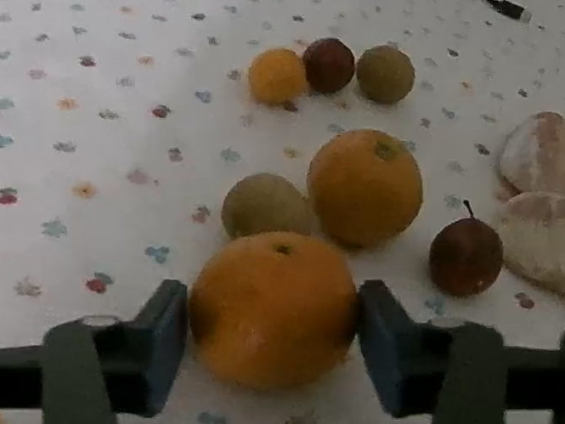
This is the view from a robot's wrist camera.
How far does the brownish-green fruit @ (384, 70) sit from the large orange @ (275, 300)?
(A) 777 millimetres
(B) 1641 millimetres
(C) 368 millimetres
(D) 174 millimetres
D
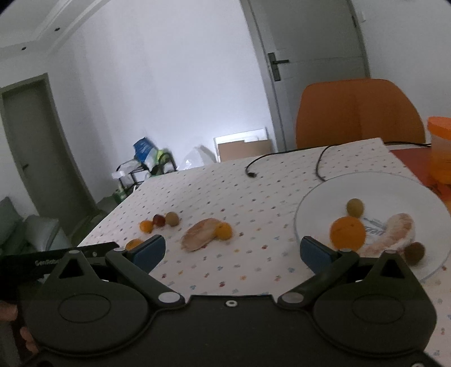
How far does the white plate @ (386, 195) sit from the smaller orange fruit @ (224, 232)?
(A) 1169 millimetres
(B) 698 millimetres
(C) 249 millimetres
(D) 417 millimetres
C
